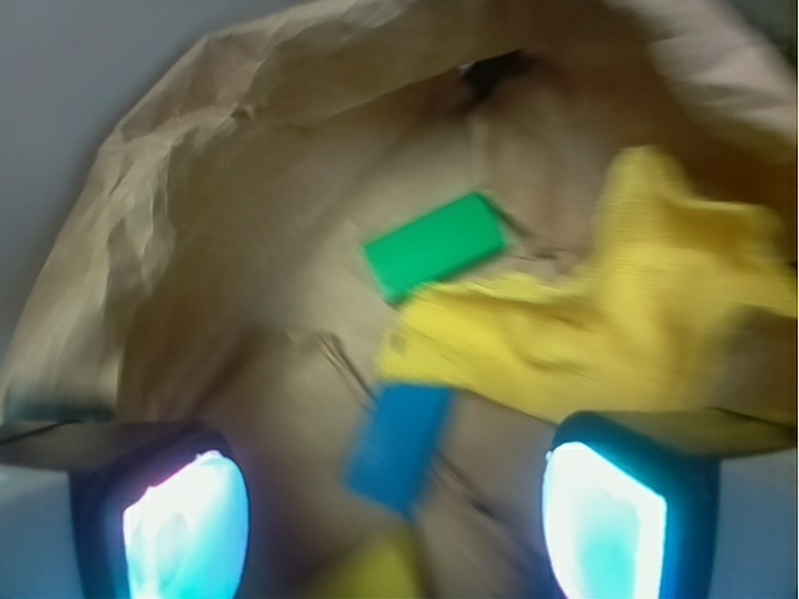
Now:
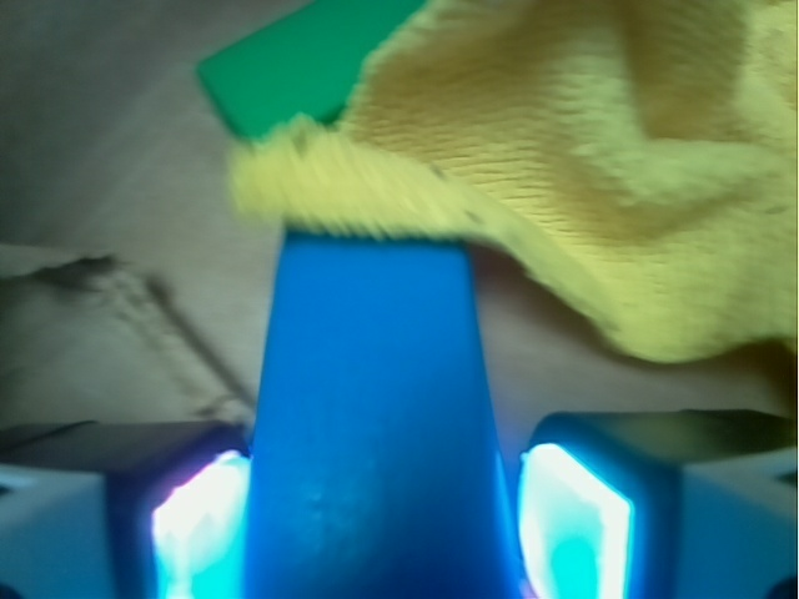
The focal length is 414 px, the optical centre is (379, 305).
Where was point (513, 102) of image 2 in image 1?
[493, 312]
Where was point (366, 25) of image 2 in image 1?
[444, 241]
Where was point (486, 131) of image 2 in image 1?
[482, 315]
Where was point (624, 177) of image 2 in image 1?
[531, 348]
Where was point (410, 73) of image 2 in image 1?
[455, 295]
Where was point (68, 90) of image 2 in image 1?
[297, 235]
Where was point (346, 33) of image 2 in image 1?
[435, 244]
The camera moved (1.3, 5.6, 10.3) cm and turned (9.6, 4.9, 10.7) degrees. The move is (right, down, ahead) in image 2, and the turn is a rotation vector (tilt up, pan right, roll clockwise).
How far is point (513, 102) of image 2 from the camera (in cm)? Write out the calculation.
Match in image 1: (493, 312)
Lens distortion: small
Corrected for the turn = (493, 312) rotated by (-9.6, -4.9, -10.7) degrees = (463, 363)
Shift in y = 363 - 102 = 261 px
Pixels from centre = 363 - 305 = 58 px
Depth = (focal length · move down - pixels from centre · move ahead) / shift = (414 · 5.6 - 58 · 10.3) / 261 = (2318.4 - 597.4) / 261 = 1721 / 261 = 6.6 cm
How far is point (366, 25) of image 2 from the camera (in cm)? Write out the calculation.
Match in image 1: (444, 241)
Lens distortion: too large to triangulate
Depth ≈ 8.1 cm
